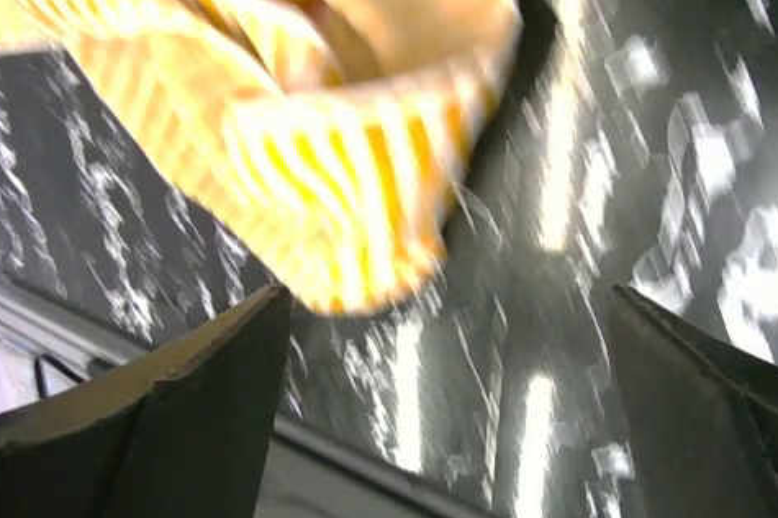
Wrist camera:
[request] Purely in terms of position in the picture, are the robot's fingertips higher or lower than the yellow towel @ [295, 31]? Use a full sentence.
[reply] In the picture, the robot's fingertips appear lower than the yellow towel @ [295, 31].
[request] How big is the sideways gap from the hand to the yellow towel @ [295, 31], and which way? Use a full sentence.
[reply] Relative to the jaws, the side-to-side position of the yellow towel is 6.6 cm left.
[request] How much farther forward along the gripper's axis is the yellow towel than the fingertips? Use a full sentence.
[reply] In the gripper's forward direction, the gap from the tips to the yellow towel measures 15.8 cm.
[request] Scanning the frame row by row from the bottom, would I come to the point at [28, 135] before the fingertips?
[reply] No.
